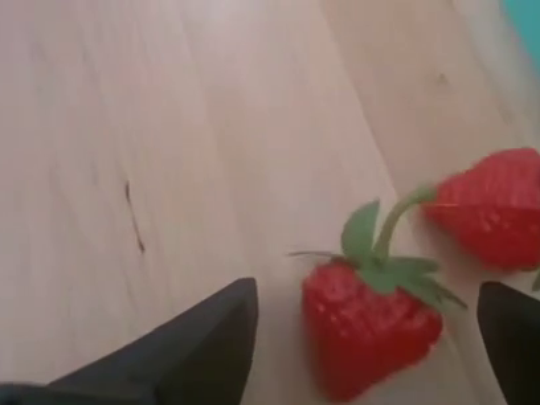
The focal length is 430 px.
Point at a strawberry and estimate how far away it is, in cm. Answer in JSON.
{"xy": [373, 297], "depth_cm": 9.2}
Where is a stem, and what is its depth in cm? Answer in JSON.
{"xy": [424, 193], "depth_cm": 12.9}
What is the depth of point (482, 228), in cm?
11.0
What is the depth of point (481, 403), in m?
0.12
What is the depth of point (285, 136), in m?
0.13
